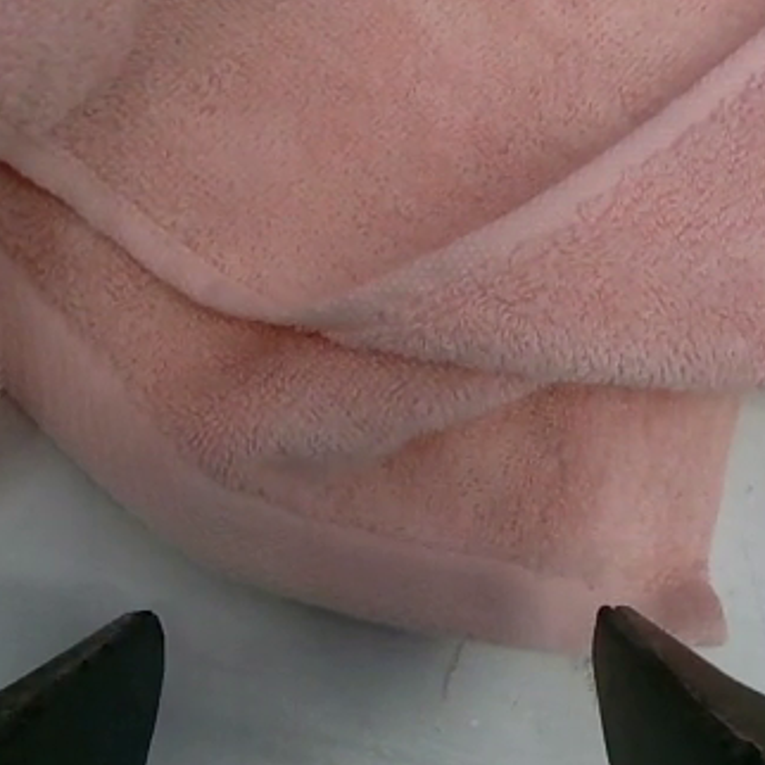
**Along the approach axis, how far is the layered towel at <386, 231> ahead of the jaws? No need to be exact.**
Projected onto the approach axis, the distance from the fingertips to the layered towel at <386, 231> comes to 2 in.

